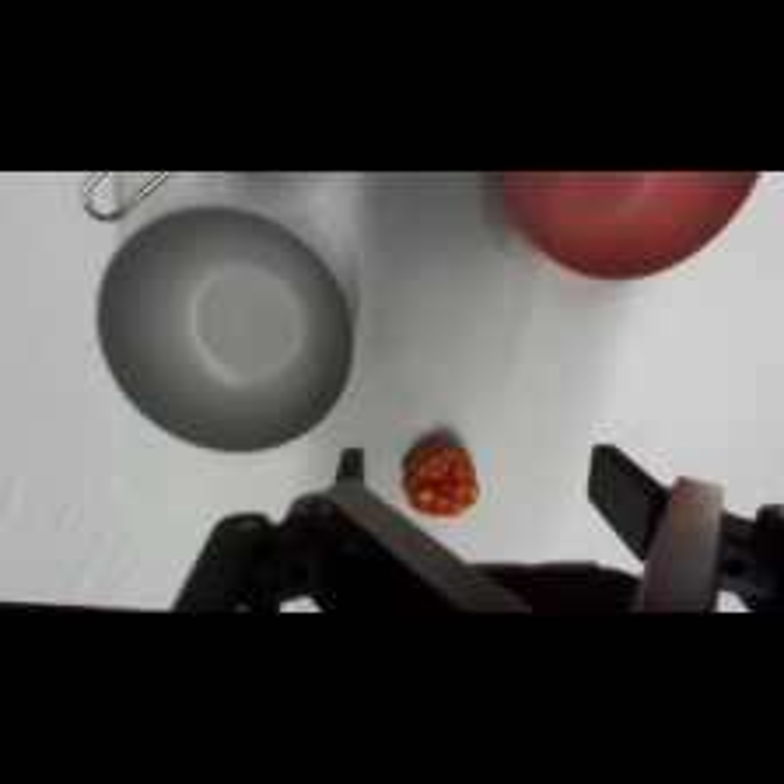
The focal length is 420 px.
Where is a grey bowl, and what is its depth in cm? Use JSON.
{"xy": [225, 330], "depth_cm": 35.2}
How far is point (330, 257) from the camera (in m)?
0.338
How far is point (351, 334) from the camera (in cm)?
32.2
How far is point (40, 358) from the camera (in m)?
0.353
